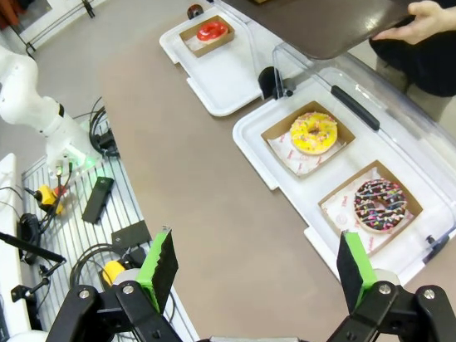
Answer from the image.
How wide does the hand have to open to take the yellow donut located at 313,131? 0.093 m
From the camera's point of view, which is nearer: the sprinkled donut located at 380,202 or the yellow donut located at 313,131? The sprinkled donut
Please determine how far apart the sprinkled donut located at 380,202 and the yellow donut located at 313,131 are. 0.193 m
